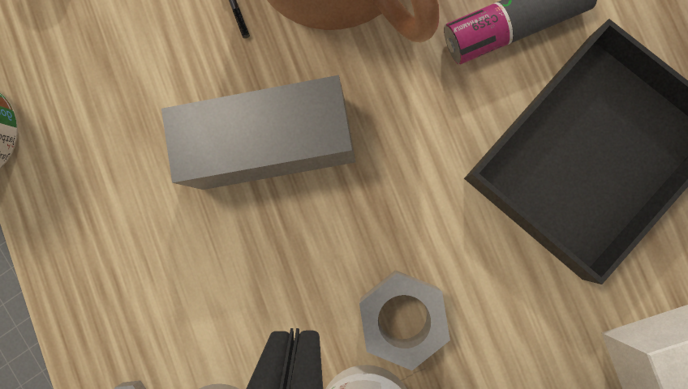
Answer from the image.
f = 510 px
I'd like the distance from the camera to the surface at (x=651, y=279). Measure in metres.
0.247 meters
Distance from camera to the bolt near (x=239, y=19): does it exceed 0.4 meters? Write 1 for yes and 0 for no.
0
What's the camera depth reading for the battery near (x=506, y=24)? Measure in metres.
0.239 meters
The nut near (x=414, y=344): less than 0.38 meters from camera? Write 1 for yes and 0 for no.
1
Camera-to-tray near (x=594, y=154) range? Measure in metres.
0.249 meters
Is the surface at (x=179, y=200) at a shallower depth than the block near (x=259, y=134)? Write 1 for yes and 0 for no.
0
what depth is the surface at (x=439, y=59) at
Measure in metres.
0.261 meters
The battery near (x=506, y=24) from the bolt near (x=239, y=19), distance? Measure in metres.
0.134 meters
